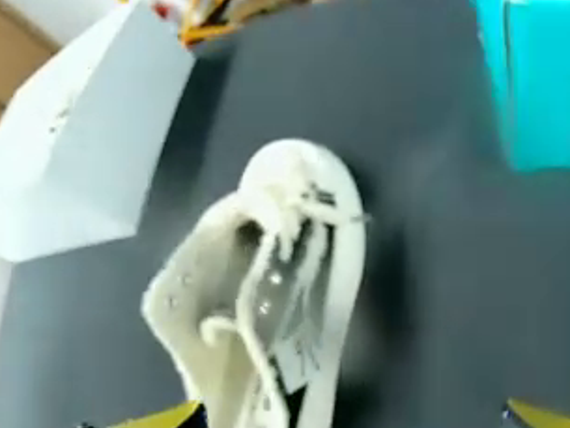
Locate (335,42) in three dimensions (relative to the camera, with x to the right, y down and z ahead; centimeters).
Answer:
(5.1, -20.2, 43.1)

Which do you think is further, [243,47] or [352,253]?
[243,47]

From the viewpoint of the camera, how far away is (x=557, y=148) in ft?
0.745

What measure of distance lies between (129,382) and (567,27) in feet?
1.460

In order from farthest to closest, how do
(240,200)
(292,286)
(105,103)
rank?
(105,103), (240,200), (292,286)

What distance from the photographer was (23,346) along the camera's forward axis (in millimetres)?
493

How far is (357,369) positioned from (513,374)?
0.107 metres

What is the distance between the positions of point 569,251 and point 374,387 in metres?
0.167

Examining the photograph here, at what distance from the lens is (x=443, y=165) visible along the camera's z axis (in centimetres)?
29.5

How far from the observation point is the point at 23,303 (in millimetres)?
535

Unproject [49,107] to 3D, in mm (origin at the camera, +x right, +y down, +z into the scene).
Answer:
(-468, -221, 661)

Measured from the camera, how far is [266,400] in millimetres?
242

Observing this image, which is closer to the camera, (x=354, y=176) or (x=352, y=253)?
(x=352, y=253)

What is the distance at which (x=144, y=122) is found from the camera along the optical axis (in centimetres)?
46.5

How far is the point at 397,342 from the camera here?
251mm

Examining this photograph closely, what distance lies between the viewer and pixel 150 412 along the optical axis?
1.062ft

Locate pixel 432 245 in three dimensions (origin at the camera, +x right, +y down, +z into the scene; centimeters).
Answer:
(10.5, 2.2, 27.0)

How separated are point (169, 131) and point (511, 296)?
43.8 cm

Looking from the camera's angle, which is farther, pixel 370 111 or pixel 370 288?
pixel 370 111

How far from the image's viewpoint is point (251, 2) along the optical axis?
210.3cm

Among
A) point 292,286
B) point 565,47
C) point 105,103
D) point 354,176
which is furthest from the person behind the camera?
point 105,103

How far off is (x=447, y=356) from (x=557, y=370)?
0.076 m

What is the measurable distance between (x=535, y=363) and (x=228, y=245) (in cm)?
21.6
